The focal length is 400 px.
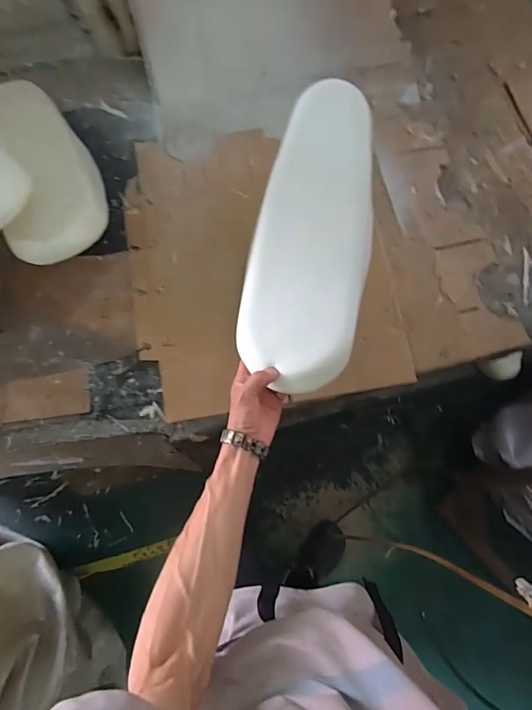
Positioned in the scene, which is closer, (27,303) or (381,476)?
(27,303)

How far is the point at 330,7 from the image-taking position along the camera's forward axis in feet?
2.718

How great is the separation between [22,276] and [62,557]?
1.039m

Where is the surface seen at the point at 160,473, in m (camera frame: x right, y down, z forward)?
(-0.380, 0.425, 1.424)

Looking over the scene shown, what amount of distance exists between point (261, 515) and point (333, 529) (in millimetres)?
250

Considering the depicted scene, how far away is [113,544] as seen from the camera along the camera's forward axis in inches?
53.64

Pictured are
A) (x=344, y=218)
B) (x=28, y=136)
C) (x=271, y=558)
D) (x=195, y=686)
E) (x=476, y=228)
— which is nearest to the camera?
(x=195, y=686)

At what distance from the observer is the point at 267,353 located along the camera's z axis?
548 millimetres

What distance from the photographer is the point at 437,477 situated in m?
1.417

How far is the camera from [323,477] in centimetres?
141.8

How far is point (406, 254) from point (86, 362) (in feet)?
2.213

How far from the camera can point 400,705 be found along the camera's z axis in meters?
0.348

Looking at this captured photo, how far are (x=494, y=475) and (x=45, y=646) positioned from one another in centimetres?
130.5

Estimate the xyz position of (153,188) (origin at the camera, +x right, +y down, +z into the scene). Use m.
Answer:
(-0.237, -0.352, 0.837)

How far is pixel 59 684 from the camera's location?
87.4cm

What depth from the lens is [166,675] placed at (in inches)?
13.01

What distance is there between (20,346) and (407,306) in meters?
0.756

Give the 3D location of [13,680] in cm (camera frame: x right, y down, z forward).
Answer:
(-53.4, 68.7, 83.6)

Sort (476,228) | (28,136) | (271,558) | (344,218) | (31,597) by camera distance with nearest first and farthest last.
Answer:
(344,218), (28,136), (476,228), (31,597), (271,558)

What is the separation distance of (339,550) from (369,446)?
373mm

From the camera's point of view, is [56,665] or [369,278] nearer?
[369,278]

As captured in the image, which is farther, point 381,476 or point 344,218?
point 381,476

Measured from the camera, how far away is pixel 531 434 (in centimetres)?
118.8
